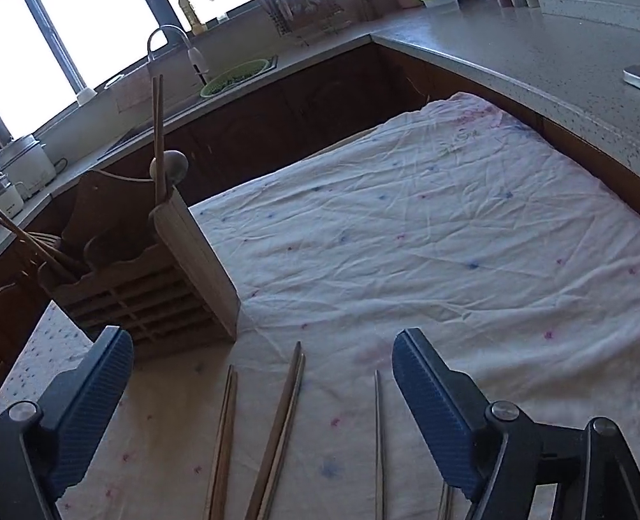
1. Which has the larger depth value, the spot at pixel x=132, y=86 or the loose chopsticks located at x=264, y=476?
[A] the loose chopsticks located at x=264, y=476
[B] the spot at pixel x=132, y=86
B
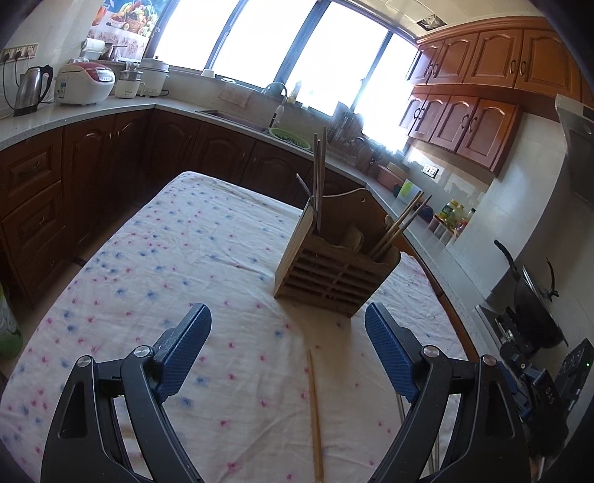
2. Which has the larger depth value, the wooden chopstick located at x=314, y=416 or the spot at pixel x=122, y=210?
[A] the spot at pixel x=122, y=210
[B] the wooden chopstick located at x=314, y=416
A
